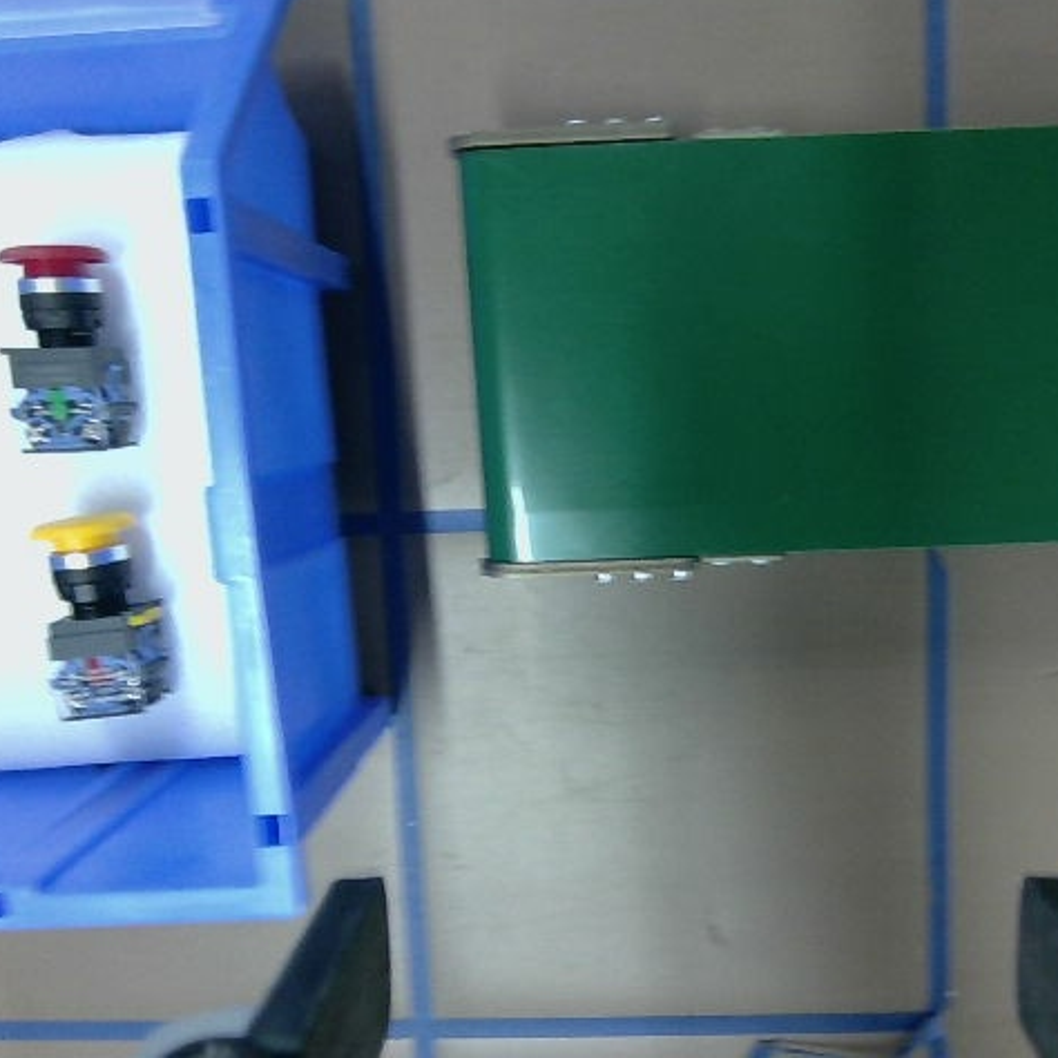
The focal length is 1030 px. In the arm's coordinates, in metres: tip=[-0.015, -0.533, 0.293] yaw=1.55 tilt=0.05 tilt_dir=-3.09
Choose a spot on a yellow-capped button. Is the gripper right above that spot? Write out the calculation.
Yellow-capped button: at (83, 532)
Where the gripper would land: (669, 609)
Error right in the image: about -0.227 m
Error up in the image: about 0.042 m
Image right, in the arm's axes = (cos(yaw), sin(yaw)) = (cos(1.55), sin(1.55)) = (0.021, 1.000)
Image up, in the arm's axes = (-sin(yaw), cos(yaw)) = (-1.000, 0.021)
Move = error right * image right + error up * image up = -0.227 * (0.021, 1.000) + 0.042 * (-1.000, 0.021) = (-0.047, -0.226) m
New position = tip + move = (-0.015, -0.533) + (-0.047, -0.226) = (-0.062, -0.759) m
Distance to move = sqrt((-0.047)^2 + (-0.226)^2) = 0.231 m
Lined up (within 0.02 m)? 0.231 >= 0.02, so no
